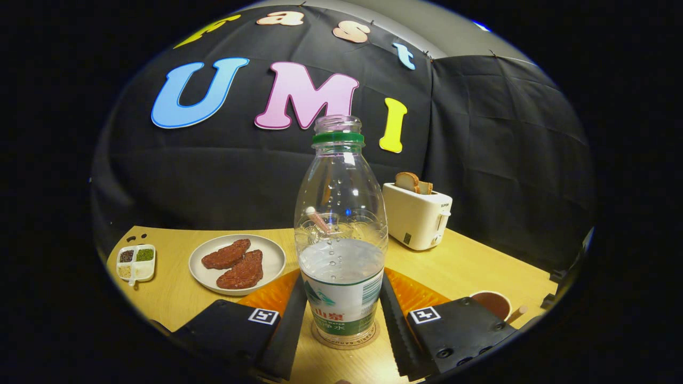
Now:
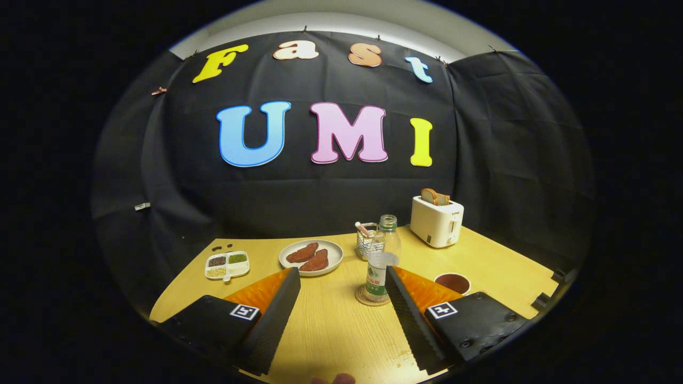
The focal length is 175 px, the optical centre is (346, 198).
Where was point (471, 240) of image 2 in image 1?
[454, 241]
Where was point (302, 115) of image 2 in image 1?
[259, 73]
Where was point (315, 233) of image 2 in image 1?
[247, 226]
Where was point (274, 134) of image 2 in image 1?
[216, 90]
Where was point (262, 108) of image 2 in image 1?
[216, 63]
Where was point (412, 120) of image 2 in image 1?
[386, 100]
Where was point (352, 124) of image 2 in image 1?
[317, 88]
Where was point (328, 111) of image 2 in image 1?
[291, 71]
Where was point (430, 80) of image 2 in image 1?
[413, 67]
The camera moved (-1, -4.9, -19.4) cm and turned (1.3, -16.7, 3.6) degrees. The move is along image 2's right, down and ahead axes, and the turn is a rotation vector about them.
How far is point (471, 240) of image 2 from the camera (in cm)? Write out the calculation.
In image 1: (454, 241)
Lens distortion: too large to triangulate
Estimated depth ≈ 54.2 cm
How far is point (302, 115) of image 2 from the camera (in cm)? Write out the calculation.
In image 1: (259, 73)
Lens distortion: too large to triangulate
Estimated depth ≈ 62.8 cm
